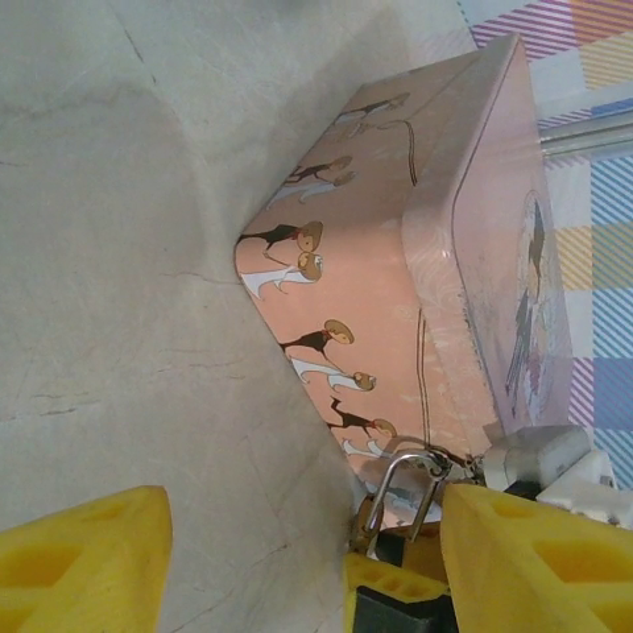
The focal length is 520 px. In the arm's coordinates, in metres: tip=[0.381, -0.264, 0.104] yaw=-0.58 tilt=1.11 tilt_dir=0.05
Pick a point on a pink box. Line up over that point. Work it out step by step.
Pink box: pixel (397, 264)
Spot straight below the gripper: (40, 470)
Error right in the picture ≈ 0.071 m
Error up in the picture ≈ 0.058 m
Picture right, in the arm's axes = (cos(yaw), sin(yaw)) = (cos(-0.58), sin(-0.58)) = (0.836, -0.548)
Picture up, in the arm's axes = (-sin(yaw), cos(yaw)) = (0.548, 0.836)
Move = error right × picture right + error up × picture up = 0.071 × (0.836, -0.548) + 0.058 × (0.548, 0.836) = (0.091, 0.010) m
New position = tip + move = (0.381, -0.264) + (0.091, 0.010) = (0.472, -0.254) m
Distance to move = √(0.091² + 0.010²) = 0.092 m
Lined up before the move (within 0.02 m)? 0.092 ≥ 0.02, so no
